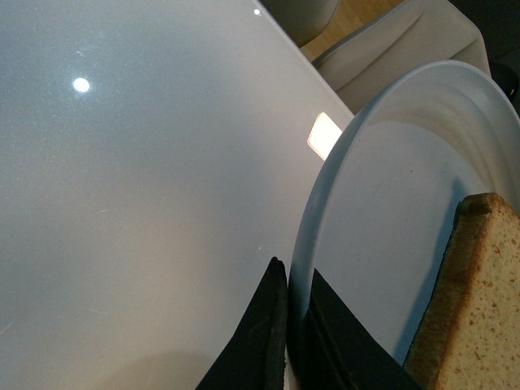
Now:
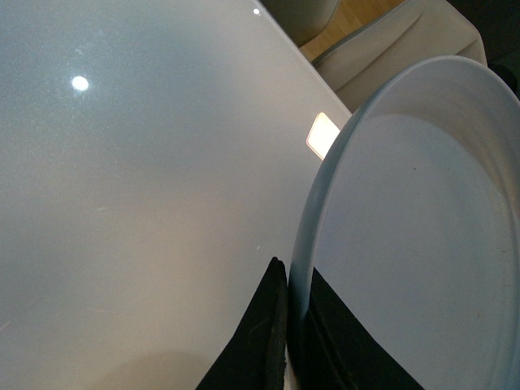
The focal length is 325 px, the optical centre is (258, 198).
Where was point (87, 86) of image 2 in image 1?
[88, 88]
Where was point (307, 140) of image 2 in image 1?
[308, 140]
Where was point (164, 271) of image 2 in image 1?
[165, 272]
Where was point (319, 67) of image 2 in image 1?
[320, 67]
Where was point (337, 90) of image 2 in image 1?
[338, 90]
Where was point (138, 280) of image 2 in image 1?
[140, 281]
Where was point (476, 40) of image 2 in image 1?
[477, 39]
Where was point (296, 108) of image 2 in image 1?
[297, 108]
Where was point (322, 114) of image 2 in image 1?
[323, 114]
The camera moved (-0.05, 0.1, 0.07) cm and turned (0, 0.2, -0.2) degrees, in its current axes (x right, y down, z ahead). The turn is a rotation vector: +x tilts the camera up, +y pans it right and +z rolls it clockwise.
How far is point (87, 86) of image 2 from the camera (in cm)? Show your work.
In image 1: (88, 88)
Lens distortion: small
Without the rotation = (88, 88) rotated by (0, -0.2, 0.2) degrees = (87, 87)
Disparity in y = 87 - 86 = 1 px, too small to triangulate
Estimated depth ≈ 33.8 cm
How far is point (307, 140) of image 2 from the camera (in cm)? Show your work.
In image 1: (308, 140)
Lens distortion: small
Without the rotation = (308, 140) rotated by (0, -0.2, 0.2) degrees = (307, 140)
Disparity in x = 307 - 307 = 0 px, too small to triangulate
Estimated depth ≈ 52.9 cm
